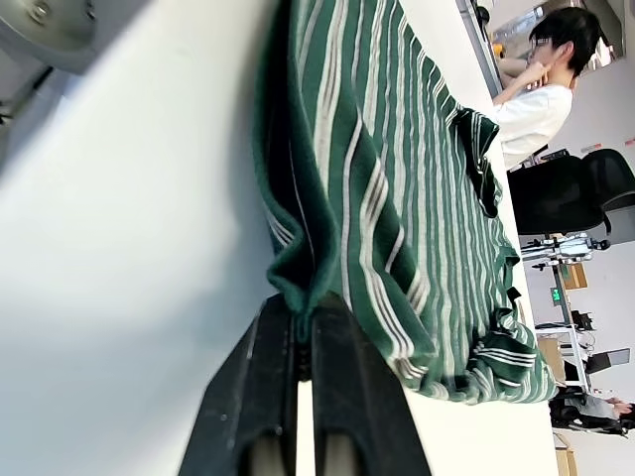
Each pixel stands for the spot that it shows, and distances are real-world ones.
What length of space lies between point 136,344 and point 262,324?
41 mm

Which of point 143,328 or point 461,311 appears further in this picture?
point 461,311

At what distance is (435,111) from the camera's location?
306mm

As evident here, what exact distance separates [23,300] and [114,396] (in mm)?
33

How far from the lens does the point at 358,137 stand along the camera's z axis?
151mm

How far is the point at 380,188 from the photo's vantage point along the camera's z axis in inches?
6.09

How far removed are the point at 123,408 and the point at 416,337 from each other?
12.3 cm

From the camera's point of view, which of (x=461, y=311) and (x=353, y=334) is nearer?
(x=353, y=334)

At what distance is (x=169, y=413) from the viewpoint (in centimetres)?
8.9

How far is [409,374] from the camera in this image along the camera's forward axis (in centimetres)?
15.6

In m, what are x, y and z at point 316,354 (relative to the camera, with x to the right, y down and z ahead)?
(0.000, 0.021, 0.066)

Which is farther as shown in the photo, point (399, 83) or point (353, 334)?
point (399, 83)

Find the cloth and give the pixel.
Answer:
(328,227)

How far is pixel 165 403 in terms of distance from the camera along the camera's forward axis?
0.290 feet

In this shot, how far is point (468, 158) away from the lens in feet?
1.272

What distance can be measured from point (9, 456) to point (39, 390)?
0.050ft

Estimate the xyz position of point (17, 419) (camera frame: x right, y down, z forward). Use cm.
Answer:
(-7.0, 3.8, 6.9)

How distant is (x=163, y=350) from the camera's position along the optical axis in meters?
0.089
